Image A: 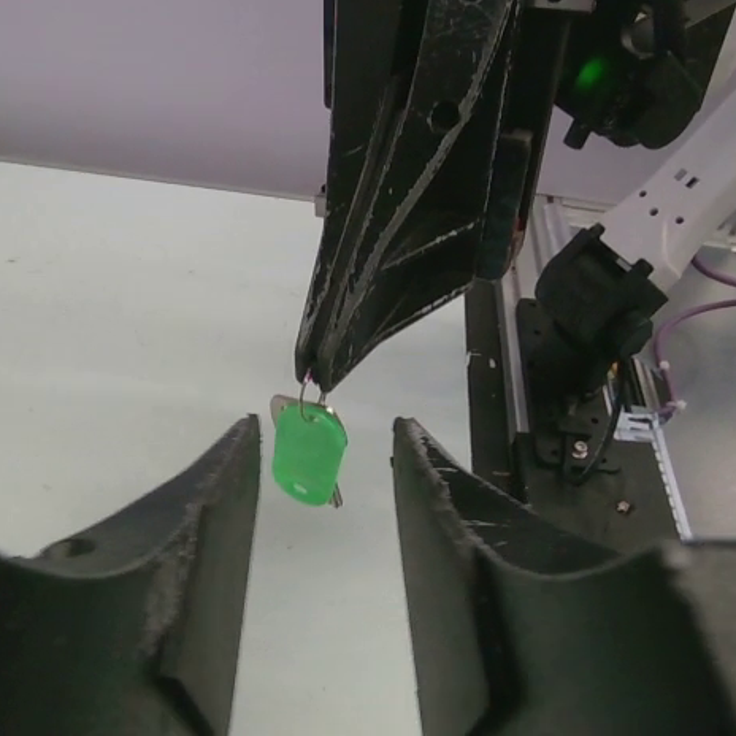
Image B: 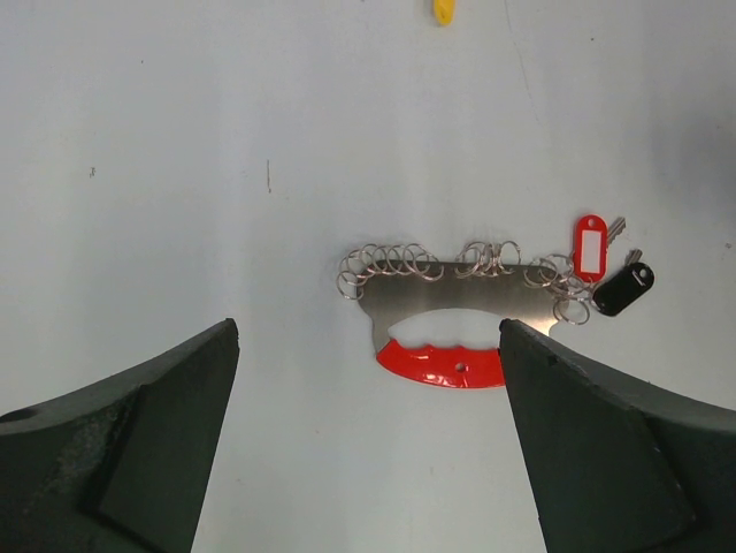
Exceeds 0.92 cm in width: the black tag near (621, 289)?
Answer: Yes.
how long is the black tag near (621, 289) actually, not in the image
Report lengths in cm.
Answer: Maybe 4.9 cm.
